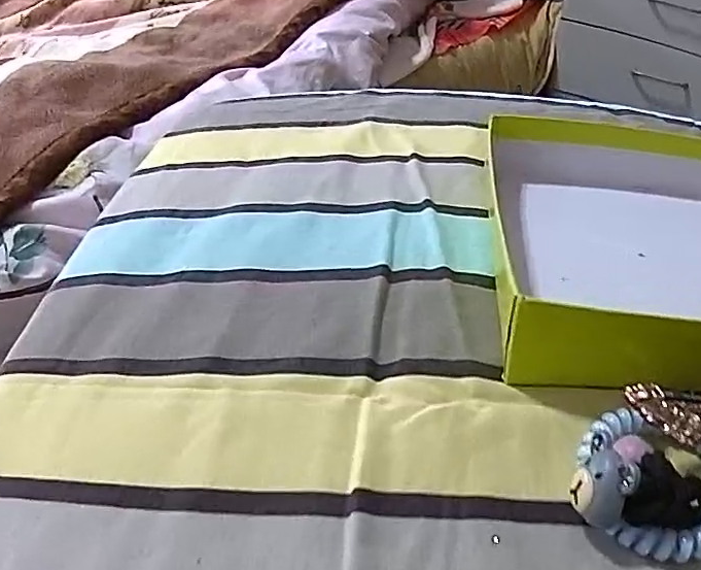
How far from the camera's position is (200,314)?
234 millimetres

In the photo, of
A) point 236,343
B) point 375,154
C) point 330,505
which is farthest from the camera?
point 375,154

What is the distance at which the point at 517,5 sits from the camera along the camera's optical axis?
1.025 m

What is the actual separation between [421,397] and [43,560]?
125 mm

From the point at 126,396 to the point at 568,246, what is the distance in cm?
17.8

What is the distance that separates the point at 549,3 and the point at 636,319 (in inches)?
42.11

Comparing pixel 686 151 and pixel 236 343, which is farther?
pixel 686 151

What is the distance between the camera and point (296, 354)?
21.1 centimetres

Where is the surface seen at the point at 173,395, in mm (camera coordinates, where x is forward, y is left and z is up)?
(201, 59, -32)

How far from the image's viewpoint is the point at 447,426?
0.181 m

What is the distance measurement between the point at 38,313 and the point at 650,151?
28.7 cm

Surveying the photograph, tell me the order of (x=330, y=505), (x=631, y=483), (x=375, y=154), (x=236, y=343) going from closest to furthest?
(x=631, y=483), (x=330, y=505), (x=236, y=343), (x=375, y=154)

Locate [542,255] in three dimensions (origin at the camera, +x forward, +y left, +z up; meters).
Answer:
(0.246, -0.076, 0.013)

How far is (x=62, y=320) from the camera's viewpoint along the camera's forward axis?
0.242m

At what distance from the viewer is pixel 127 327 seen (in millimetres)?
233

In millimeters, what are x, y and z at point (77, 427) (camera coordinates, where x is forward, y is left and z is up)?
(195, 93, -40)

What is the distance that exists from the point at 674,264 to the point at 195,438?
0.198 m

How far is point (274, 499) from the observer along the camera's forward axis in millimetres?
166

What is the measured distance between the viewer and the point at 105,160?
1.647 feet

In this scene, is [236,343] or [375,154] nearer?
[236,343]

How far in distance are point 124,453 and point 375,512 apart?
0.083 meters

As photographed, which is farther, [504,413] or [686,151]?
[686,151]

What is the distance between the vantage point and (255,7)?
0.873m
